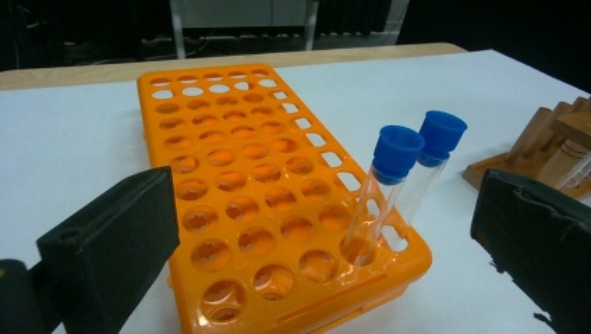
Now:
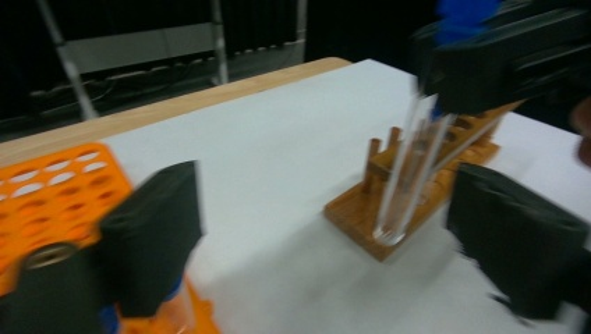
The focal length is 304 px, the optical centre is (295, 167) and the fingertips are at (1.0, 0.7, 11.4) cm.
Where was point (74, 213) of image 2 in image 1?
[264, 114]
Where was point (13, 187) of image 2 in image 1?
[206, 83]
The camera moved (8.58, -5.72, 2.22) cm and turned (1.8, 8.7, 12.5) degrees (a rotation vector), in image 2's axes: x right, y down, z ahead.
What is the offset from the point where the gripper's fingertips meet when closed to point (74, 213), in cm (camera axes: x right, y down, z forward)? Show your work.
Match in image 1: (264, 114)
Lens distortion: small
Corrected for the turn = (264, 114) rotated by (-1.8, -8.7, -12.5) degrees = (207, 136)
Disparity in x = 207 - 74 = 133 px
Pixels from centre = 207 - 295 = -88 px
Depth = (focal length * move right - pixels from centre * move ahead) / disparity = (304 * 8.58 - (-88) * 2.22) / 133 = (2608.32 - (-195.36)) / 133 = 2803.68 / 133 = 21.1 cm
Right of the camera ≈ -15.5 cm
Down from the camera ≈ 3.3 cm
From the fingertips = (right, down, depth) - fingertips = (-15.5, 3.3, 21.1) - (1.0, 0.7, 11.4) = (-16.5, 2.6, 9.7) cm
Between the fingers? no
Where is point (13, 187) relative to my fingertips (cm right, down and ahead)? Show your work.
Match in image 1: (206, 83)
Lens distortion: small
Corrected for the turn = (206, 83) rotated by (-1.8, -8.7, -12.5) degrees = (138, 116)
Disparity in x = 138 - 13 = 125 px
Pixels from centre = 138 - 295 = -157 px
Depth = (focal length * move right - pixels from centre * move ahead) / disparity = (304 * 8.58 - (-157) * 2.22) / 125 = (2608.32 - (-348.54)) / 125 = 2956.86 / 125 = 23.7 cm
Right of the camera ≈ -22.3 cm
Down from the camera ≈ 1.6 cm
From the fingertips = (right, down, depth) - fingertips = (-22.3, 1.6, 23.7) - (1.0, 0.7, 11.4) = (-23.3, 0.9, 12.3) cm
Between the fingers? no
